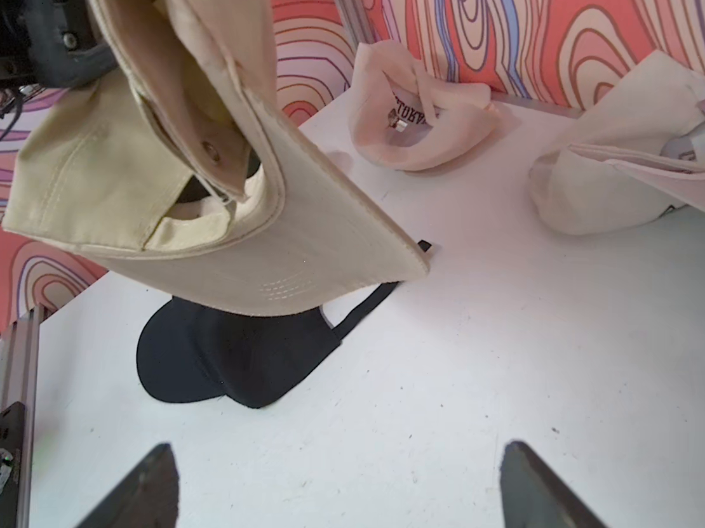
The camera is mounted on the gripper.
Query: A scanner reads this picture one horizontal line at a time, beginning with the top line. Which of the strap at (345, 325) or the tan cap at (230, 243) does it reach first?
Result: The tan cap
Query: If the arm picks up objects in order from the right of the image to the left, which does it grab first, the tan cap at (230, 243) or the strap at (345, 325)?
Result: The strap
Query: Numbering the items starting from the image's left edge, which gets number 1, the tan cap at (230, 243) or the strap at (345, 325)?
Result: The tan cap
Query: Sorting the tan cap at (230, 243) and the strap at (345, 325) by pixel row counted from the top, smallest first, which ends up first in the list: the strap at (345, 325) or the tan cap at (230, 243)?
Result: The tan cap
